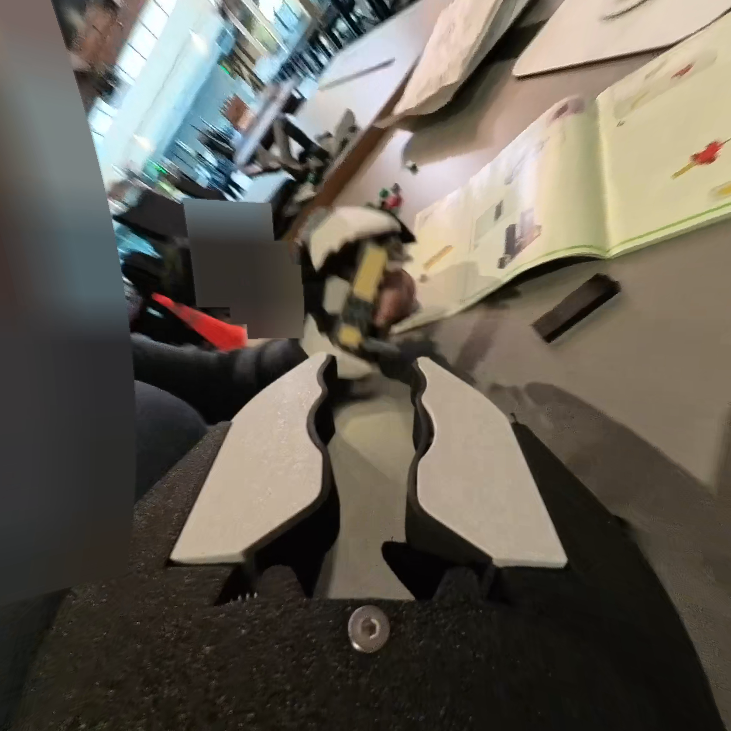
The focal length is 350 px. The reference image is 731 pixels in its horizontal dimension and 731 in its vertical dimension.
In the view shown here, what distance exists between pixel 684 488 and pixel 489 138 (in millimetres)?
395

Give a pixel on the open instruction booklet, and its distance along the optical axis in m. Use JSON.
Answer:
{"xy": [634, 171], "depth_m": 0.238}

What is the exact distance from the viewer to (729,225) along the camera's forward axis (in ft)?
0.599

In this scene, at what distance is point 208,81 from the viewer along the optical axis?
16.229ft

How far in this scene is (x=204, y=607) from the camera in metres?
0.053

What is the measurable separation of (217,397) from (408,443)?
248 millimetres

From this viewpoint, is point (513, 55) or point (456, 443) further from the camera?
point (513, 55)

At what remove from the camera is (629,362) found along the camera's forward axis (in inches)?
7.28

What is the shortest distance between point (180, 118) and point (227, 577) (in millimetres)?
6500

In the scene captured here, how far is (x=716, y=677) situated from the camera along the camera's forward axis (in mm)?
114

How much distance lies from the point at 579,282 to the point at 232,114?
549.2 cm

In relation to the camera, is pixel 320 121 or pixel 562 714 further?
pixel 320 121

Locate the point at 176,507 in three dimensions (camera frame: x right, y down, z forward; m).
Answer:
(-0.038, 0.029, 0.070)

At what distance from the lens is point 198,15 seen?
190.64 inches

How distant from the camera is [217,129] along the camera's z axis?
4756 millimetres

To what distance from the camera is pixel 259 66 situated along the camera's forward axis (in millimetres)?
4910

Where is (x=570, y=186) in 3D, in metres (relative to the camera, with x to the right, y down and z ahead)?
(0.147, -0.127, 0.256)
